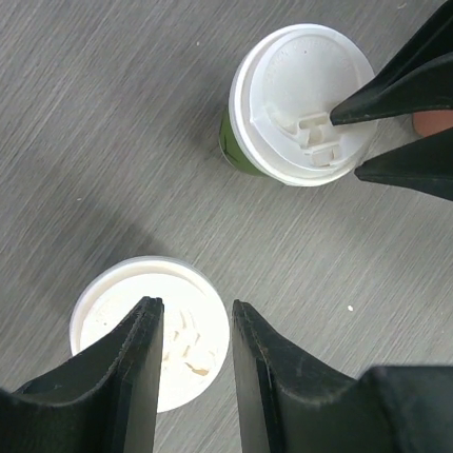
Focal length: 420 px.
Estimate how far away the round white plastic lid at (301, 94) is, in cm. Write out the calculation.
Real size ≈ 8.6 cm
Opposite edges: (297, 26), (307, 185)
Size in pixels = √((307 − 297)² + (185 − 26)²) = 159 px
Depth = focal length × real size ÷ size in pixels = 420 × 8.6 ÷ 159 = 22.7 cm
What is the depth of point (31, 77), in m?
0.31
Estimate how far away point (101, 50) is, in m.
0.31
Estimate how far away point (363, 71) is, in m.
0.23
